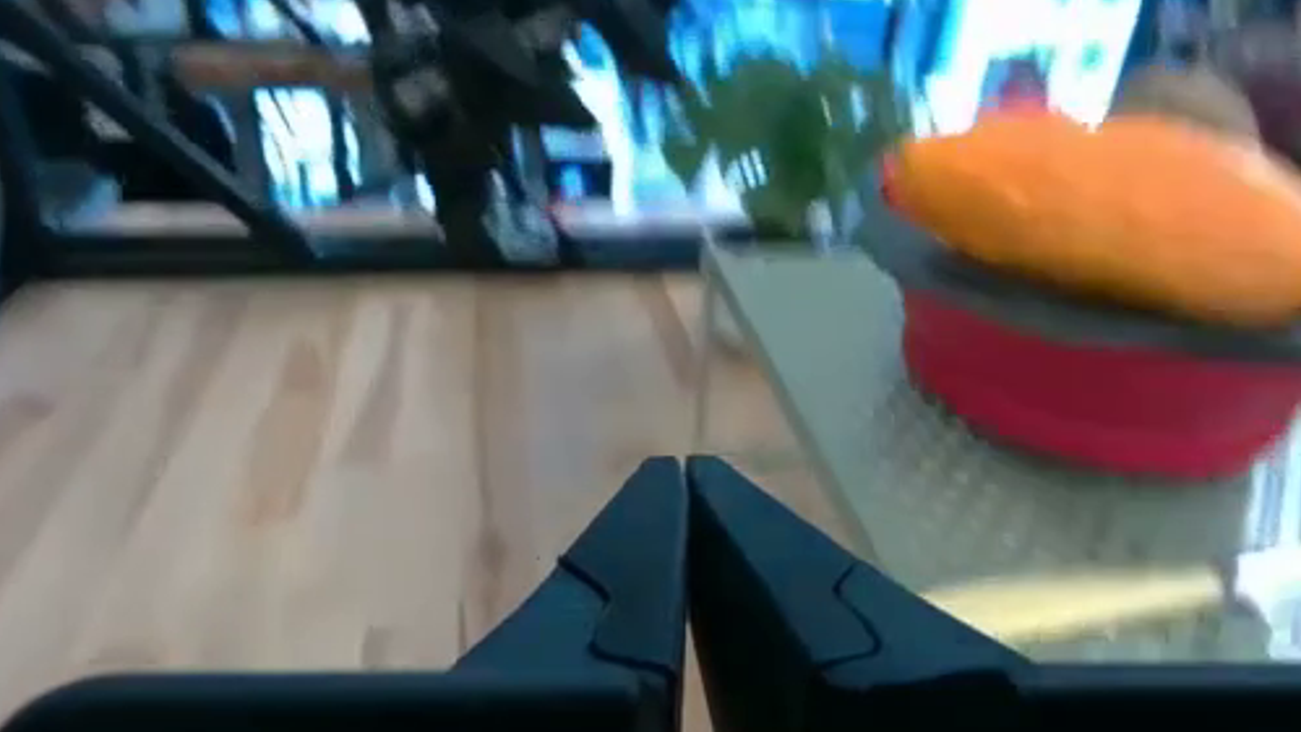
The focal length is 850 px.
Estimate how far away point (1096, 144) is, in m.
0.227
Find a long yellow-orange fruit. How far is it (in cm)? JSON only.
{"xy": [1140, 209], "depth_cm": 22.0}
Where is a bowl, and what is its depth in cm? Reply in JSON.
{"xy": [1119, 389], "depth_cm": 25.9}
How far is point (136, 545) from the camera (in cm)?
43.8
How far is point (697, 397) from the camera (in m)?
0.584
